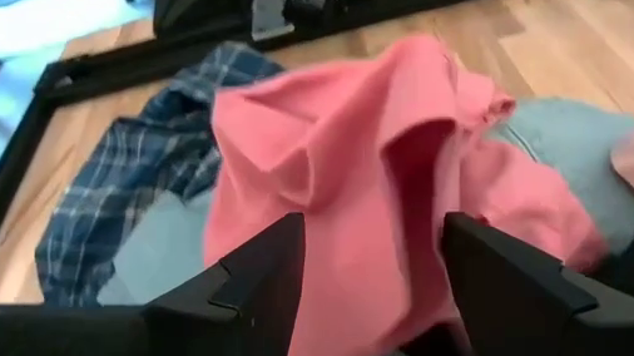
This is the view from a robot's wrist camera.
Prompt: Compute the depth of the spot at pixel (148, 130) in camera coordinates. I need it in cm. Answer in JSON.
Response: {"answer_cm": 32.4}

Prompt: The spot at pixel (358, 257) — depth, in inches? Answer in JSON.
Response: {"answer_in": 4.5}

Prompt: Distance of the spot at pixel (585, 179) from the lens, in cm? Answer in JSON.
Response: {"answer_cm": 19.8}

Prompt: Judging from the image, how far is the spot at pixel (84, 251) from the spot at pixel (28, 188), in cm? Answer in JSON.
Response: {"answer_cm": 22.0}

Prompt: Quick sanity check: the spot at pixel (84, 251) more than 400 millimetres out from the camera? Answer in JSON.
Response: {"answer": false}

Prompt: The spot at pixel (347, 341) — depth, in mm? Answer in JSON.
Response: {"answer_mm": 115}

